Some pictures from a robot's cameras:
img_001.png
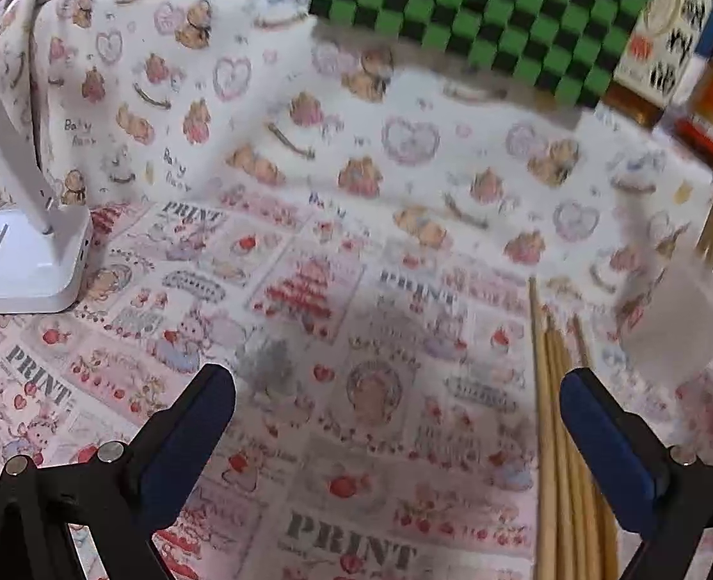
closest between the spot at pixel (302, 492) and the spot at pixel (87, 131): the spot at pixel (302, 492)
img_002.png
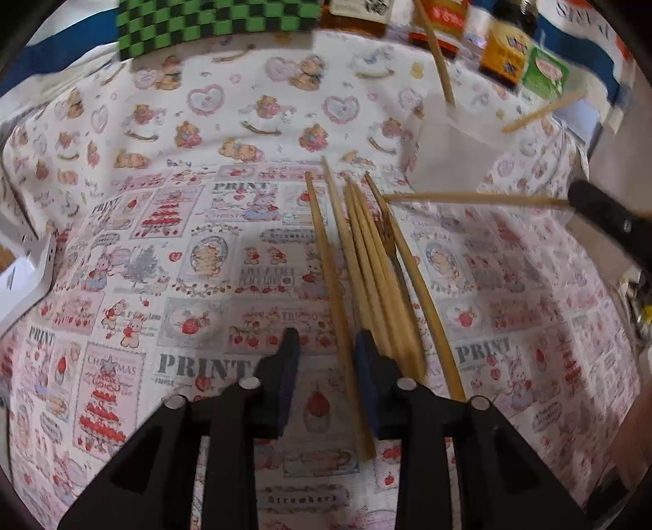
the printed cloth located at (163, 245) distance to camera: 161 millimetres
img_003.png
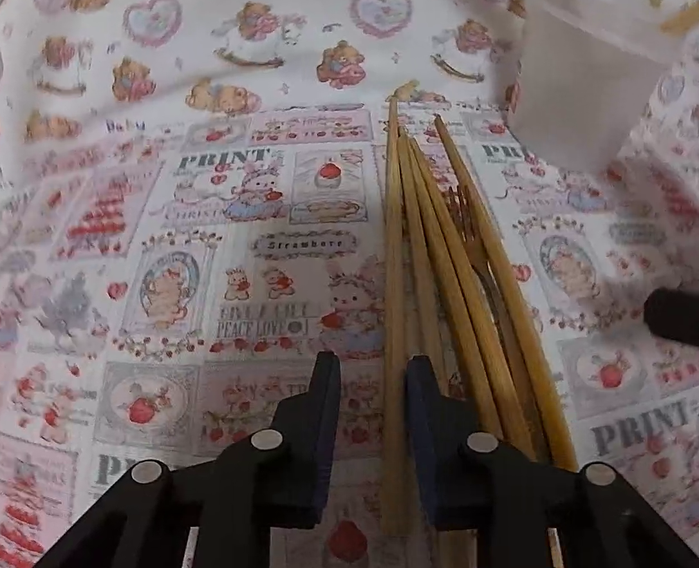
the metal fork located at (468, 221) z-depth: 170 millimetres
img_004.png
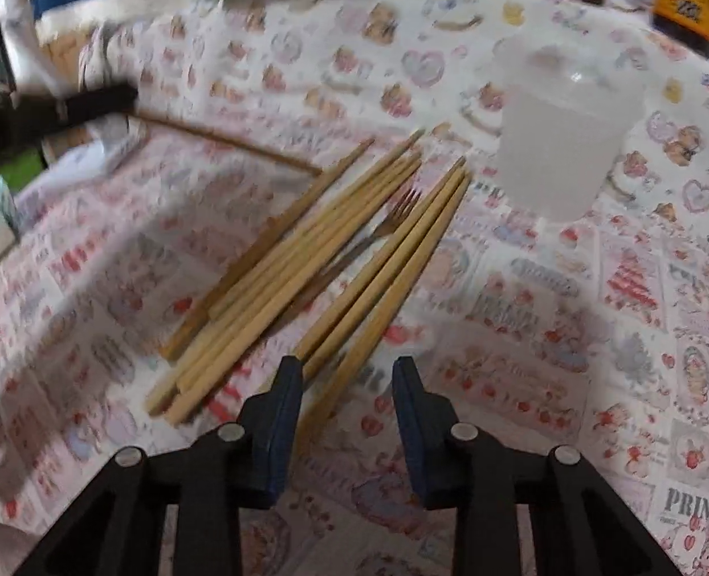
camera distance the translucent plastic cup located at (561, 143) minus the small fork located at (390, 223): -49 millimetres
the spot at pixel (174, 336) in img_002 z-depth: 121 millimetres
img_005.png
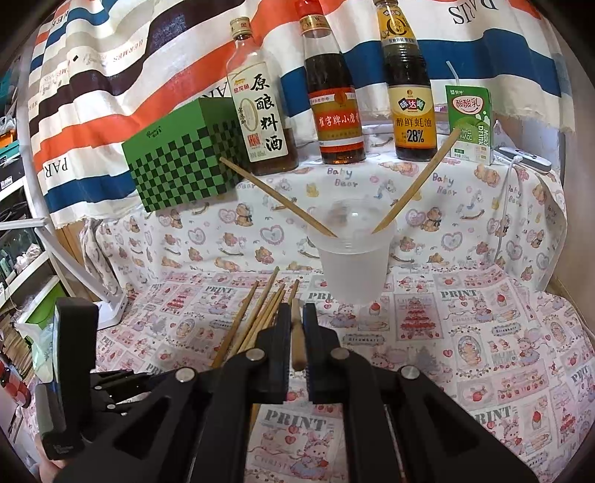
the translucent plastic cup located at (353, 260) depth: 216 millimetres
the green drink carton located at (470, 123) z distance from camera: 196 millimetres
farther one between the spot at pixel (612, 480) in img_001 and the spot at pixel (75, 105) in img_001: the spot at pixel (75, 105) in img_001
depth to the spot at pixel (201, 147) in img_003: 212 millimetres
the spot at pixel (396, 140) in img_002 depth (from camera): 244 millimetres
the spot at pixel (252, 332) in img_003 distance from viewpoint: 142 millimetres
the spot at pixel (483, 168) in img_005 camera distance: 205 millimetres
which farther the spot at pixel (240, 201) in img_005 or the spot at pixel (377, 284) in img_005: the spot at pixel (240, 201) in img_005
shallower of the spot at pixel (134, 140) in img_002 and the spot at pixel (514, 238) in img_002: the spot at pixel (134, 140) in img_002
